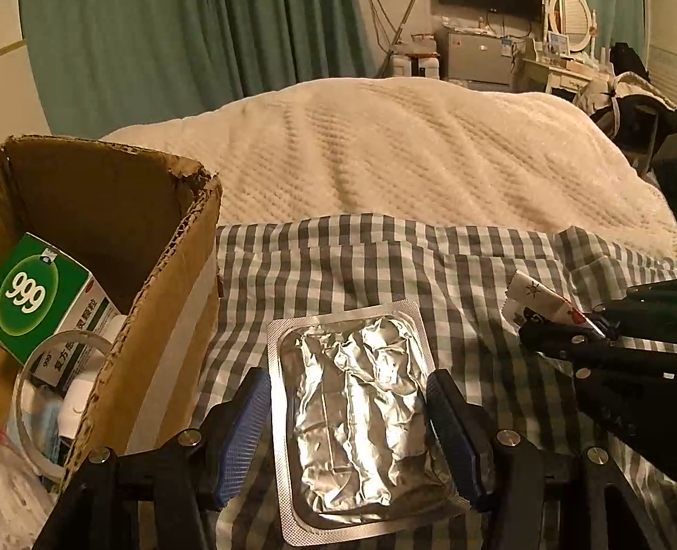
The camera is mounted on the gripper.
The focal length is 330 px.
Measure how far point column 594, row 295 and point column 554, row 105 are from each other.
a) 45.8cm
b) 15.9cm
c) 27.0cm
d) 9.4cm
-> a)
Measure how far point column 228, row 45 and point column 129, row 169 are from each other.
a) 224.2cm
b) 115.8cm
-> a)
Measure how far point column 341, row 59 and point column 252, row 287 are from each other.
a) 206.3cm
b) 480.0cm
c) 314.7cm
-> a)
I'd like the distance from the camera to point column 228, row 45.
a) 96.6cm
b) 301.1cm
c) 170.5cm
-> c)
Tell me the distance between the camera and point column 341, row 59.
a) 125.9cm
b) 89.6cm
c) 248.8cm
d) 177.0cm
-> d)
